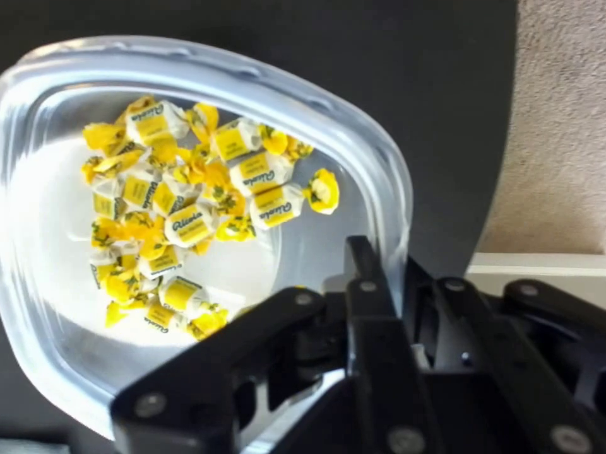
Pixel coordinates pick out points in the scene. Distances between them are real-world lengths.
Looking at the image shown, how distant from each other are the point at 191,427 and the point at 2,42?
285 mm

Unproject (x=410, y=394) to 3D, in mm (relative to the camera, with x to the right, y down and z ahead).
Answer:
(19, 29, 81)

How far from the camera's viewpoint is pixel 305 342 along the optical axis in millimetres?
118

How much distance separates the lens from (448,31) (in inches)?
10.25

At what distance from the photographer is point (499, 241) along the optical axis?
1259 millimetres

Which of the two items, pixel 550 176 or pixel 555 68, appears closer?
pixel 555 68

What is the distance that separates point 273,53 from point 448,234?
0.186 meters

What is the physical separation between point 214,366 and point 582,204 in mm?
1293

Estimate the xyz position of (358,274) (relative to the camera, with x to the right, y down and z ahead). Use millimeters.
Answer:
(16, 14, 136)

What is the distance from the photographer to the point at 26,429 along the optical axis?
21.97 inches

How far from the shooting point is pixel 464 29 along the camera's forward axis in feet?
0.852

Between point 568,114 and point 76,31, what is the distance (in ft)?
3.426

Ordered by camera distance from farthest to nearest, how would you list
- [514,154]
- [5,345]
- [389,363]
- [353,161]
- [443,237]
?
[514,154] → [5,345] → [443,237] → [353,161] → [389,363]

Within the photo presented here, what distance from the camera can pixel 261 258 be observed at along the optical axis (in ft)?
0.743

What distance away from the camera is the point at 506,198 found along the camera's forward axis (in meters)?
1.171

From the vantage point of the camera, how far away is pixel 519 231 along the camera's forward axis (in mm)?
1238

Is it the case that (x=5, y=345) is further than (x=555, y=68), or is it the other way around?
(x=555, y=68)
